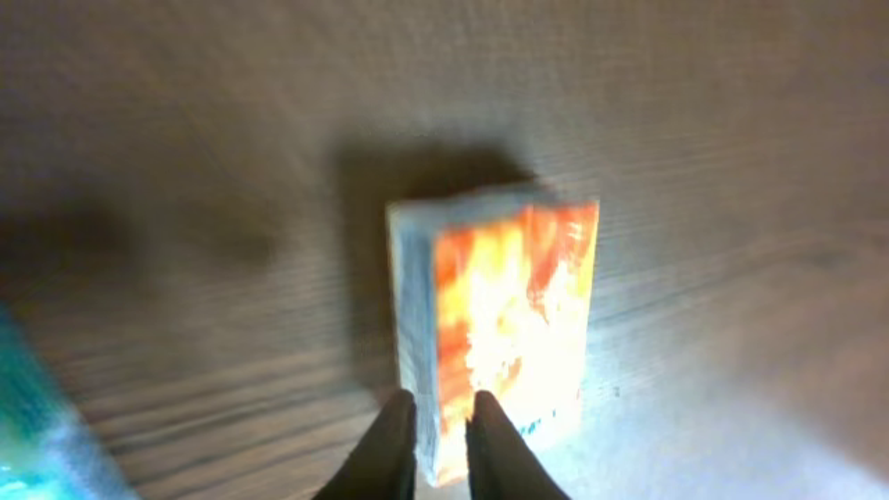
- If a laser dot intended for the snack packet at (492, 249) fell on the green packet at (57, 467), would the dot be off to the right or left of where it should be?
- Left.
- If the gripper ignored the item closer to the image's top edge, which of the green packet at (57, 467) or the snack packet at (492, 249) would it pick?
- The green packet.
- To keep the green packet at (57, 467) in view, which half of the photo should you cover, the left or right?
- Right.
